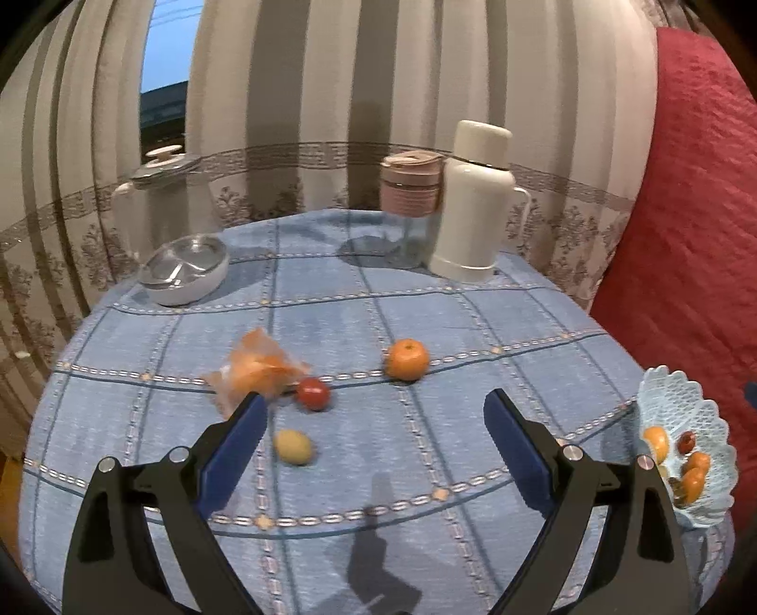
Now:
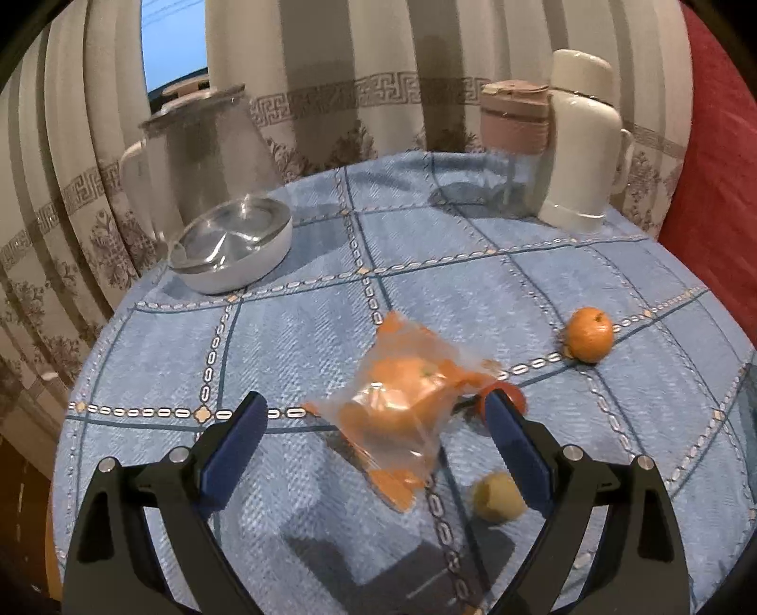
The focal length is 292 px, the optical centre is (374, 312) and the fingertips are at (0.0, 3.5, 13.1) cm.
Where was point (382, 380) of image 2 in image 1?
[233, 362]
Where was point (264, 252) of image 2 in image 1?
[204, 280]
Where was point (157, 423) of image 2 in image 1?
[117, 379]
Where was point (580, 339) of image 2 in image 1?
[391, 361]
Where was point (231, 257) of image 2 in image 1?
[184, 281]
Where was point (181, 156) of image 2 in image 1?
[156, 206]
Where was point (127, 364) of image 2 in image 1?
[102, 343]
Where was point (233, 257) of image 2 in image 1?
[185, 280]
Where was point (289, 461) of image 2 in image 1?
[188, 407]
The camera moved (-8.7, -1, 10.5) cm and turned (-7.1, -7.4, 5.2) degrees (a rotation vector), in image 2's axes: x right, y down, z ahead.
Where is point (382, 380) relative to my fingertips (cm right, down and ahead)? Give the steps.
Same point in image 1: (233, 362)
Lens distortion: too large to triangulate
Estimated depth ≈ 12.9 cm
Right of the camera = (x - centre x) * depth / focal length = (382 - 374) * 12.9 / 292 = 0.4 cm
Down from the camera = (y - centre y) * depth / focal length = (380 - 312) * 12.9 / 292 = 3.0 cm
Offset = (right, down, depth) - fingertips = (0.4, 3.0, 12.9) - (0.0, 3.5, 13.1) = (0.4, -0.5, -0.2) cm
Would the fingertips close on that exact spot? yes
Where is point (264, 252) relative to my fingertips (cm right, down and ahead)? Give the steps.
Same point in image 1: (204, 280)
Lens distortion: too large to triangulate
Estimated depth ≈ 26.5 cm
Right of the camera ≈ -10.7 cm
Down from the camera ≈ -5.8 cm
Offset = (right, down, depth) - fingertips = (-10.7, -5.8, 26.5) - (0.0, 3.5, 13.1) = (-10.7, -9.3, 13.4) cm
Would the fingertips close on that exact spot? no
